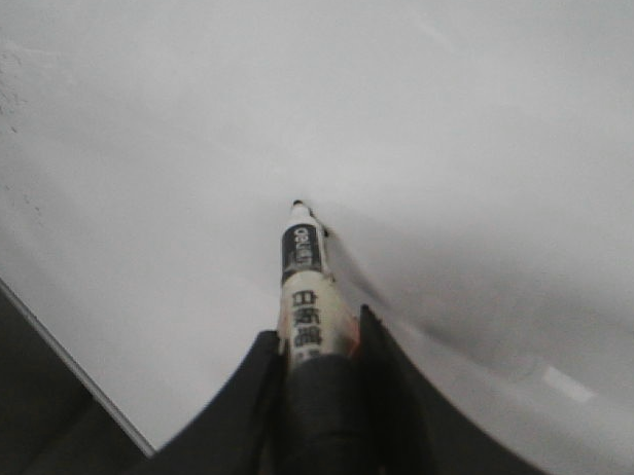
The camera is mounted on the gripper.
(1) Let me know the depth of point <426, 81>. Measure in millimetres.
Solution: Approximately 147 millimeters
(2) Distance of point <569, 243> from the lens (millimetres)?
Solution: Approximately 140 millimeters
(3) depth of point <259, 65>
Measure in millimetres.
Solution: Approximately 185 millimeters
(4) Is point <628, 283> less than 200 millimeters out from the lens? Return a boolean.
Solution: True
